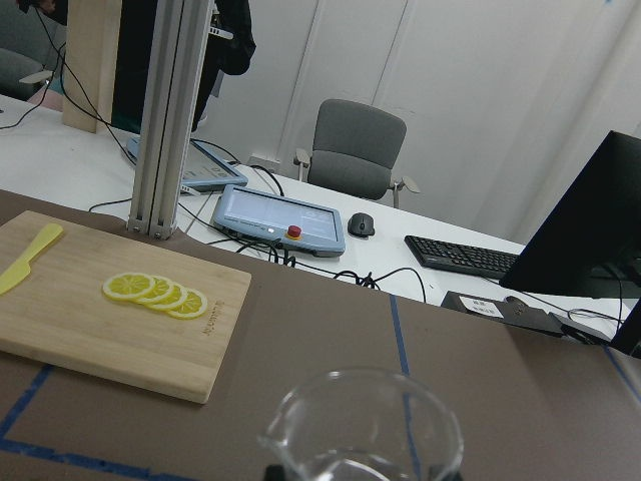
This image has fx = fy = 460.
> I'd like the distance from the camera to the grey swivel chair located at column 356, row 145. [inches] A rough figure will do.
Approximately 88 in.
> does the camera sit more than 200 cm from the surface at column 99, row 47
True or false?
False.
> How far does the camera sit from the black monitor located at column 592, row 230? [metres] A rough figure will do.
Approximately 0.81 m.
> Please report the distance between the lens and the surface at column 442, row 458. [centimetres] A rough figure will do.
Approximately 25 cm.
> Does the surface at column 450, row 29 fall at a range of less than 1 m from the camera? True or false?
False.
